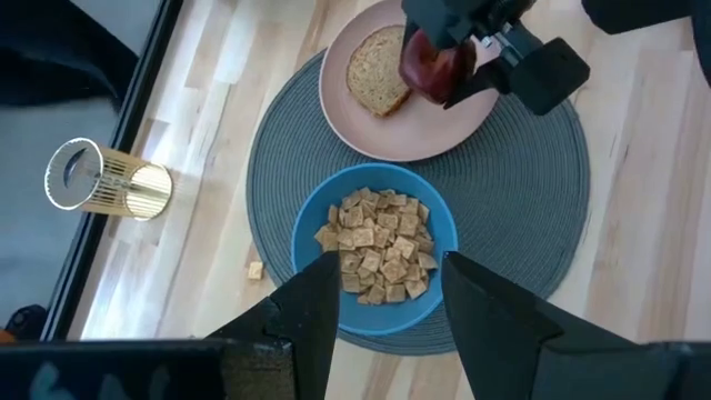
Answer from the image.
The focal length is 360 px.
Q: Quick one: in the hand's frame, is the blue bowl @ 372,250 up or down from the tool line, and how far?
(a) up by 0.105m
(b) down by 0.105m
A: b
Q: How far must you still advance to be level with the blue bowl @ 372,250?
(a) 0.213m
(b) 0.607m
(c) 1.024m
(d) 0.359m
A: a
